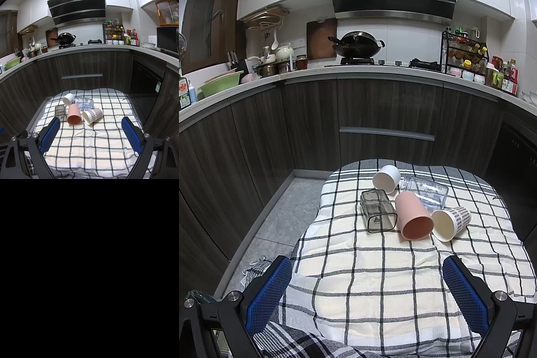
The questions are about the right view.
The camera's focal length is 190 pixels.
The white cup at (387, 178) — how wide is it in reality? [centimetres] Around 6.5 cm, I'd say.
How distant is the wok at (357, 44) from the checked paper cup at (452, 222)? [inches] Estimated: 45.1 in.
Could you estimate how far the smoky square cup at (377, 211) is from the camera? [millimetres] Depth: 455 mm.
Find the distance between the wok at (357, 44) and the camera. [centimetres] Its depth is about 82.9 cm.
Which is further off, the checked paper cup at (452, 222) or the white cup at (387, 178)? The white cup is further.
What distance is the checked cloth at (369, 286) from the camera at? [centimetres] Depth: 32.0 cm.
